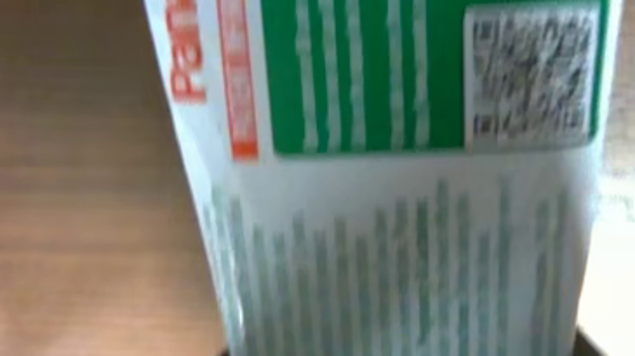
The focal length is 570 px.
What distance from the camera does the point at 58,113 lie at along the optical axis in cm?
11.3

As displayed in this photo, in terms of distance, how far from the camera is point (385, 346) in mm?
66

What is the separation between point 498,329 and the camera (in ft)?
0.211

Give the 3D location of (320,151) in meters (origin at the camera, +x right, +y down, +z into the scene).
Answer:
(0.001, -0.003, 0.058)

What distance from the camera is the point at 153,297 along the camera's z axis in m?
0.131

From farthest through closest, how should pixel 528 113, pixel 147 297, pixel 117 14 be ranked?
pixel 147 297
pixel 117 14
pixel 528 113

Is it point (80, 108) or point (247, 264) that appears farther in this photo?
point (80, 108)

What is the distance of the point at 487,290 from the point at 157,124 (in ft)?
0.238

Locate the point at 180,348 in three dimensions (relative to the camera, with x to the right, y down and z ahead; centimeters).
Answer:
(-3.1, 3.9, 13.7)

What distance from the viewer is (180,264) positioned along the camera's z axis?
126mm

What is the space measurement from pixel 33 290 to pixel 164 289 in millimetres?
30

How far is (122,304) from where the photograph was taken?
5.25 inches

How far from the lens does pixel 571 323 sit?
6.5 centimetres

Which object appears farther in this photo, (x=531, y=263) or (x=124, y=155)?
(x=124, y=155)

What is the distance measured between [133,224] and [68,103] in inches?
1.09

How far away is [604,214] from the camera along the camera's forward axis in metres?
0.104

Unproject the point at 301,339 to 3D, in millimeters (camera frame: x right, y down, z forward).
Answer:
(-2, 19, 68)

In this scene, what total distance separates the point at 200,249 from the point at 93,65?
0.042 metres

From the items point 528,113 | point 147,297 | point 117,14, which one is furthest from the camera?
point 147,297

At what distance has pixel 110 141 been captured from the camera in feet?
0.374

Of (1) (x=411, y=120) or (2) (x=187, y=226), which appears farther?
(2) (x=187, y=226)

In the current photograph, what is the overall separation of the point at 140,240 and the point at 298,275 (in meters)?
0.069

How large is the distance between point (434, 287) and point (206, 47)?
35mm
